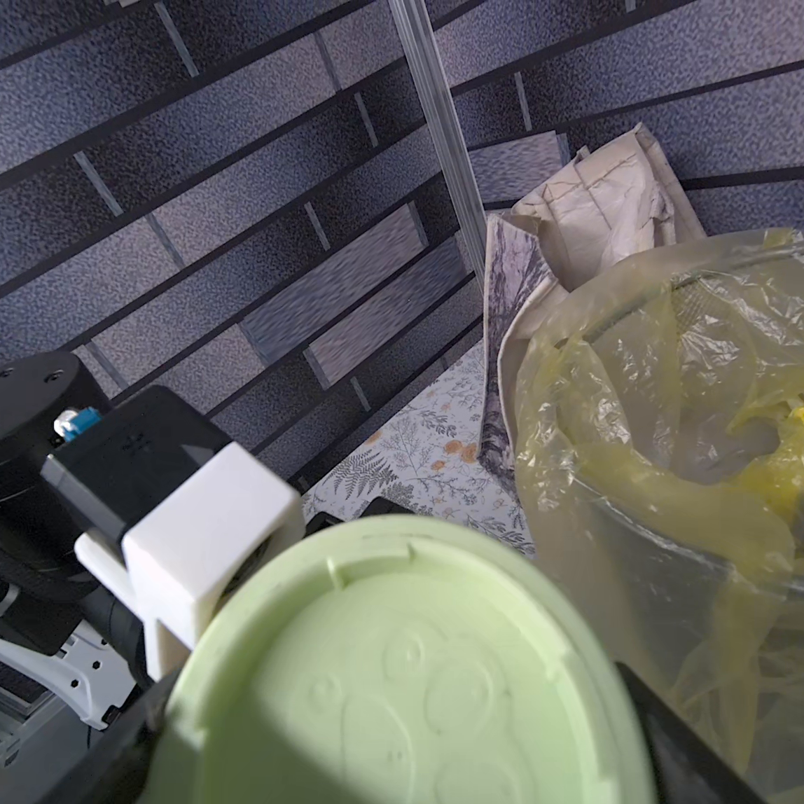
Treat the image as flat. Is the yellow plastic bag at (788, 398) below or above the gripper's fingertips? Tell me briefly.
The yellow plastic bag at (788, 398) appears above the gripper's fingertips in the image.
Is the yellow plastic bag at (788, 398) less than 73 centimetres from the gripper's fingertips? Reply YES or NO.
YES.
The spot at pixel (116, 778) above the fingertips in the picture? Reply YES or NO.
NO.
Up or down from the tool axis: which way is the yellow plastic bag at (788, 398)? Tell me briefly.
It's down in the gripper's frame.
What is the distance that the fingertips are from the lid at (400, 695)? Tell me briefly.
Something like 1.3 centimetres.
